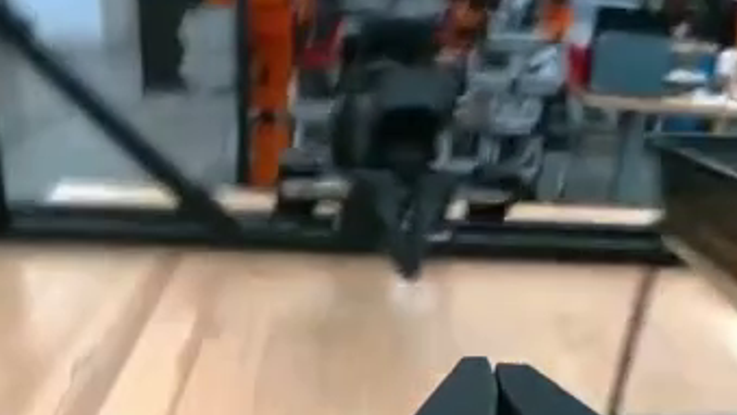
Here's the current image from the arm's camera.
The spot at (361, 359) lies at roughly 50.8 cm from the camera.
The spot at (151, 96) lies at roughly 375.3 cm from the camera.
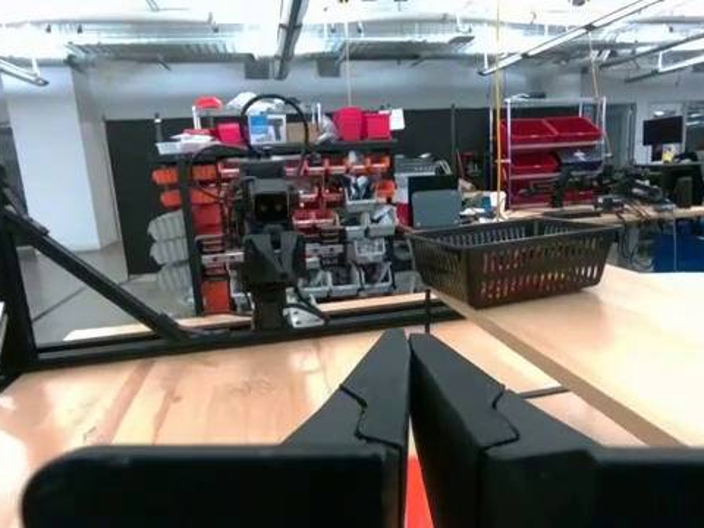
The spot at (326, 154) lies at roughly 223.1 cm from the camera.
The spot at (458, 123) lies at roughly 441.5 cm from the camera.
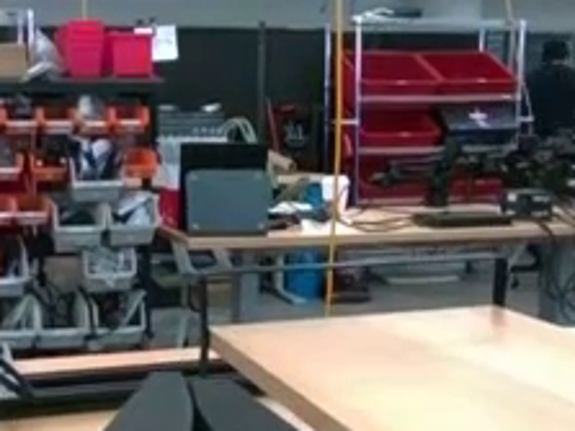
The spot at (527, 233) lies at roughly 263.6 cm from the camera.
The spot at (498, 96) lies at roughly 422.7 cm from the camera.
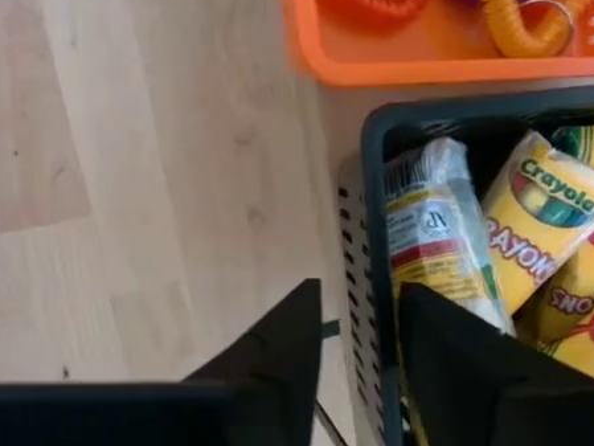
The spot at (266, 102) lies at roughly 28.5 cm from the camera.
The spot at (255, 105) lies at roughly 28.3 cm from the camera.
